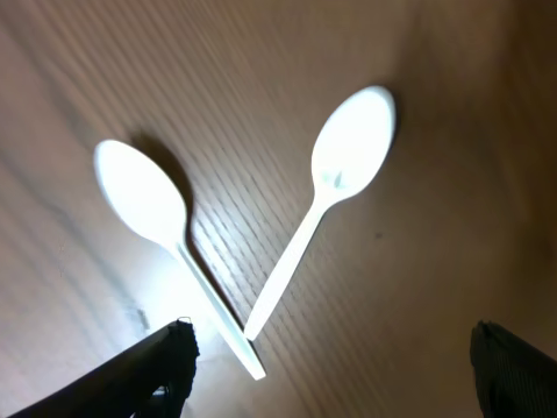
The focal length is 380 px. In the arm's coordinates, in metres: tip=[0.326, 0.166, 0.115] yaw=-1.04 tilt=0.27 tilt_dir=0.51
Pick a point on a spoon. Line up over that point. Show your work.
Spoon: at (354, 140)
Spot straight below the gripper: (327, 226)
Offset right in the picture ≈ 0.014 m
Offset up in the picture ≈ 0.050 m
Picture right, in the arm's axes = (cos(yaw), sin(yaw)) = (cos(-1.04), sin(-1.04)) = (0.506, -0.862)
Picture up, in the arm's axes = (-sin(yaw), cos(yaw)) = (0.862, 0.506)
Move = offset right * picture right + offset up * picture up = 0.014 * (0.506, -0.862) + 0.050 * (0.862, 0.506) = (0.050, 0.013) m
Goal = tip + move = (0.326, 0.166) + (0.050, 0.013) = (0.376, 0.179) m
Distance to move = sqrt(0.050^2 + 0.013^2) = 0.052 m
Already lined up (within 0.02 m)? 0.052 >= 0.02, so no
